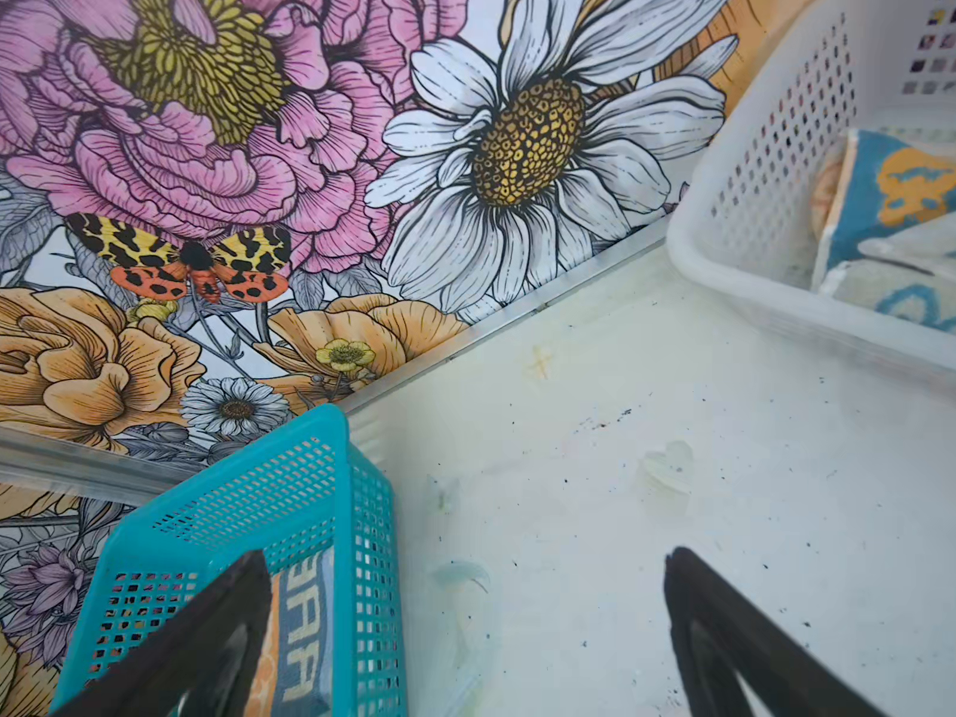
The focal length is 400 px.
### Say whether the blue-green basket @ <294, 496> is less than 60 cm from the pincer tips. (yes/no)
yes

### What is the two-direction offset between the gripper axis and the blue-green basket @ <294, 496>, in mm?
left 179 mm, then down 232 mm

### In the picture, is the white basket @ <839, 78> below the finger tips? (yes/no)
no

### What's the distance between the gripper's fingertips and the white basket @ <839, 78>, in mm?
401 mm

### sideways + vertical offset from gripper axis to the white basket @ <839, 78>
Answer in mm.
right 269 mm, then up 118 mm

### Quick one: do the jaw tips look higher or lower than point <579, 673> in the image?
higher

